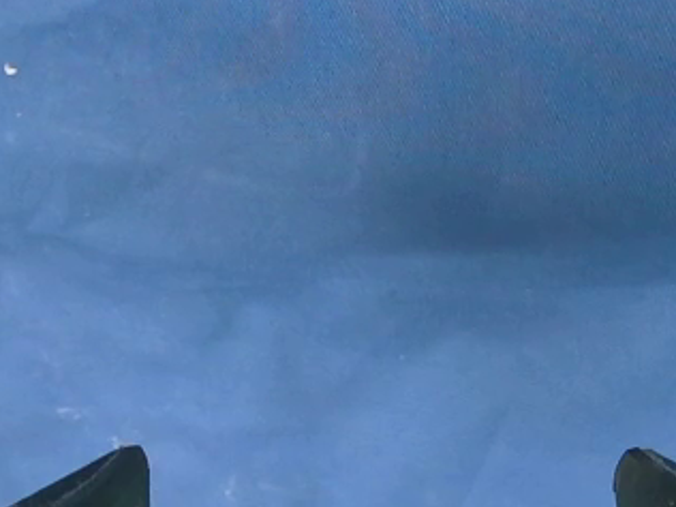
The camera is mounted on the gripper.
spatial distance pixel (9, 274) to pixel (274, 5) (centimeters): 10
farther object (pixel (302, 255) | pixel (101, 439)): pixel (101, 439)
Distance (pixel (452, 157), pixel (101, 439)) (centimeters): 15
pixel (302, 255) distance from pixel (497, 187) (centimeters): 5
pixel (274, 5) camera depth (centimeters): 17
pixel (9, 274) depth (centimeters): 22
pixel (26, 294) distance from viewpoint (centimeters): 22
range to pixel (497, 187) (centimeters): 17
